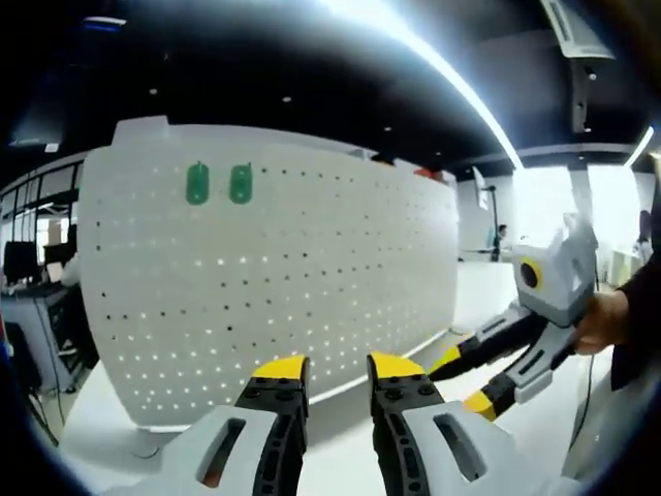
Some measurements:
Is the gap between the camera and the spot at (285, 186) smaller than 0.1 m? No.
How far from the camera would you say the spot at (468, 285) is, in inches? It's roughly 35.6 in from the lens.
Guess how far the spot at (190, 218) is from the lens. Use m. 0.193 m or so.
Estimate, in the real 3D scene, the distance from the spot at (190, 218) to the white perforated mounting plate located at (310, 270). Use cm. Best guess: 15.7 cm.
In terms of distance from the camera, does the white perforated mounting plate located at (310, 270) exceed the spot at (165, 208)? Yes.
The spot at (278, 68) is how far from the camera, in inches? About 61.6 in.
